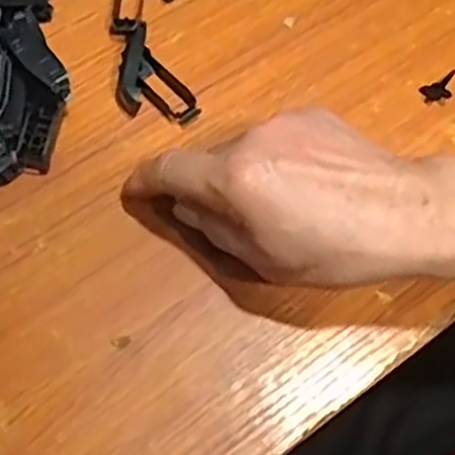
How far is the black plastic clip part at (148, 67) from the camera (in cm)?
41.5
